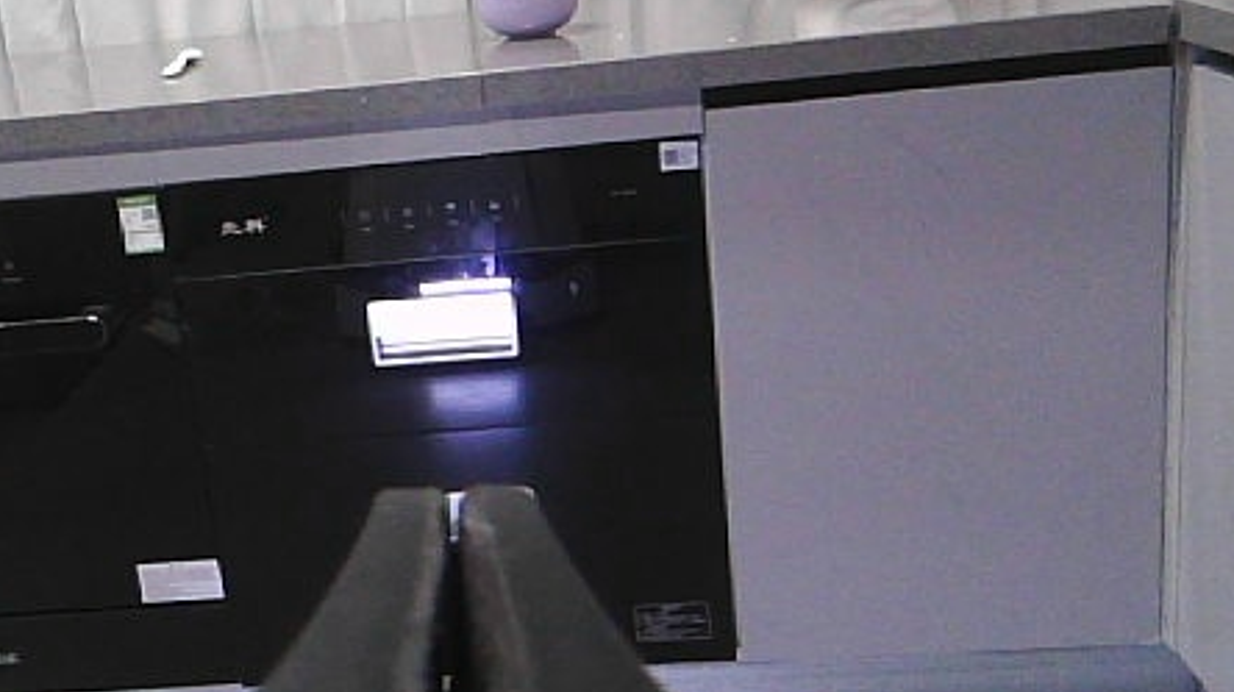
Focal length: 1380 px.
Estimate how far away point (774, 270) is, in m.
1.464
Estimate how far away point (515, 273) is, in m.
1.494
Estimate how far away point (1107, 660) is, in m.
1.575
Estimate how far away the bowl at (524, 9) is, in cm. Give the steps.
Real size ≈ 11.4 cm
Opposite edges: (480, 13), (577, 5)
Size in the image = sqrt((577 - 480)^2 + (13 - 5)^2) = 97 px
Distance = focal length * real size / size in the image = 1380 * 11.4 / 97 = 162.2 cm
